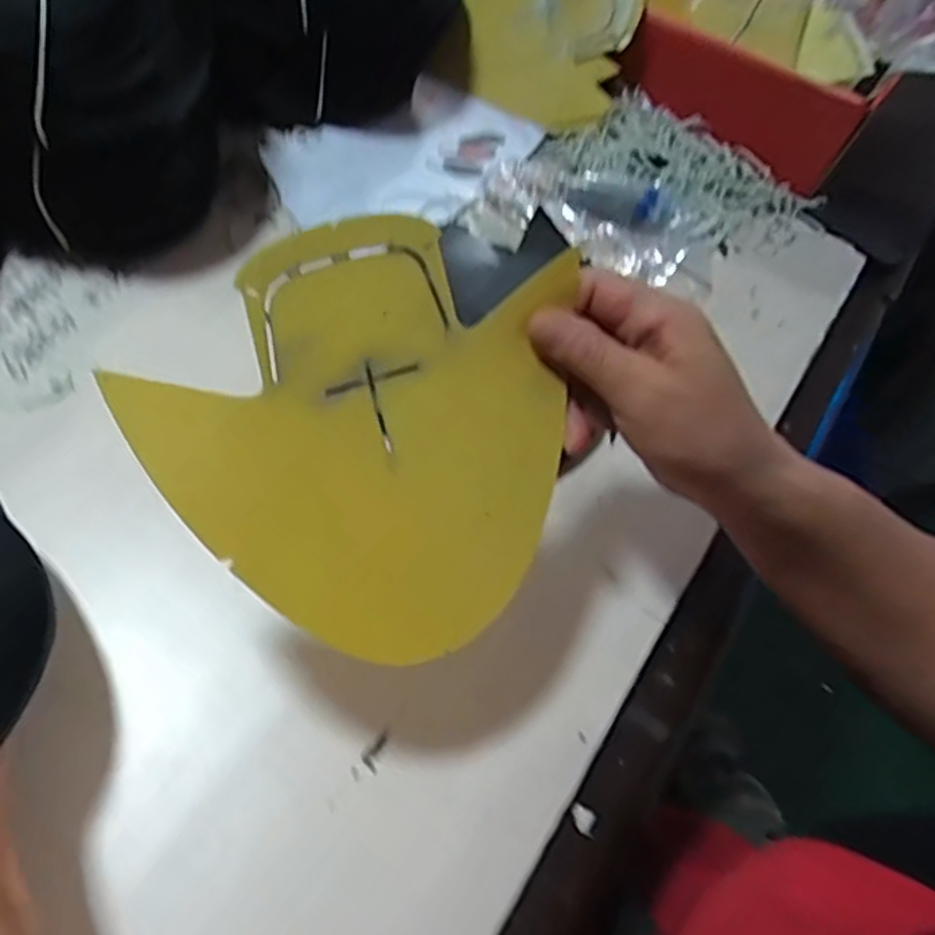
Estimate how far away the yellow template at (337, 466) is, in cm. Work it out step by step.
Edge pixels: (104, 402), (566, 402)
Real size ≈ 19.2 cm
Size in pixels = 566 - 104 = 462 px
Focal length ≈ 750 px
Depth = focal length × real size / size in pixels = 750 × 19.2 / 462 = 31.2 cm
